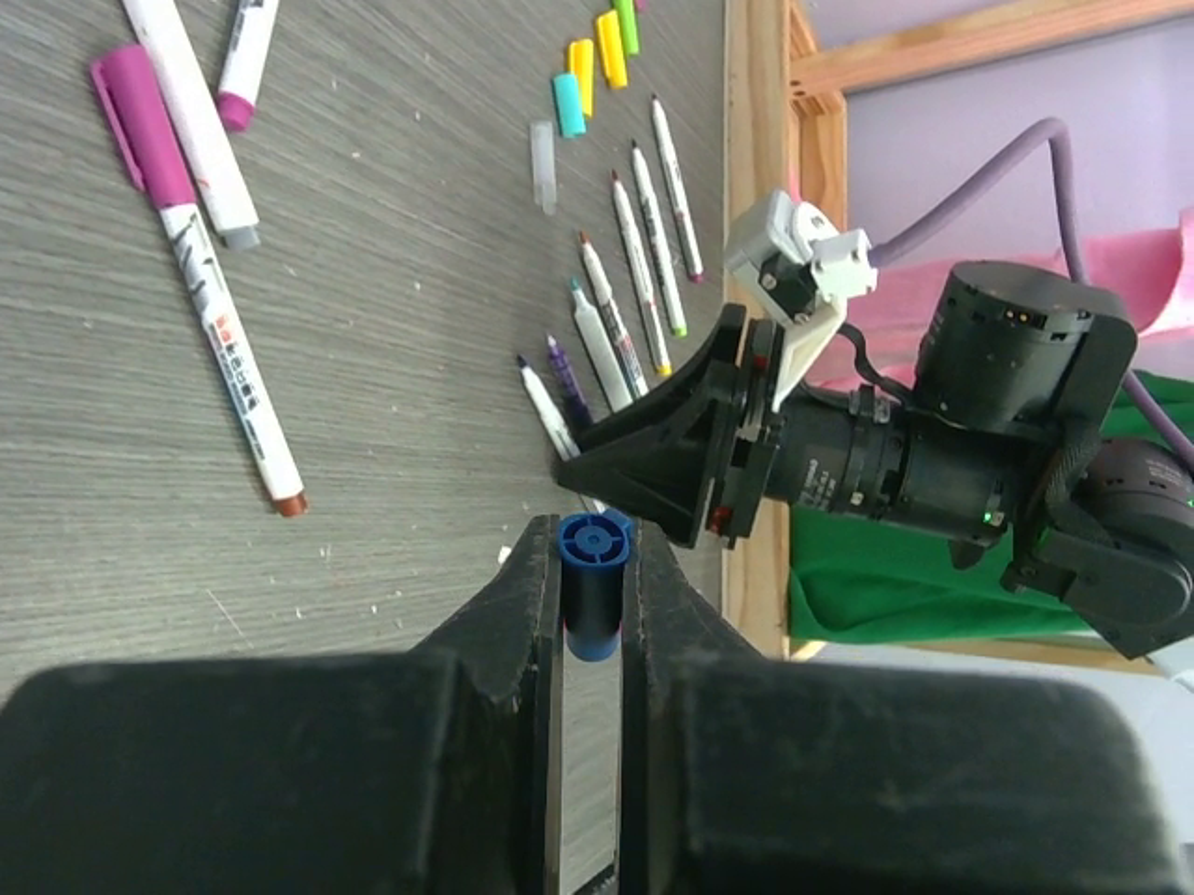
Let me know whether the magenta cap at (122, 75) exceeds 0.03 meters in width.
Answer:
no
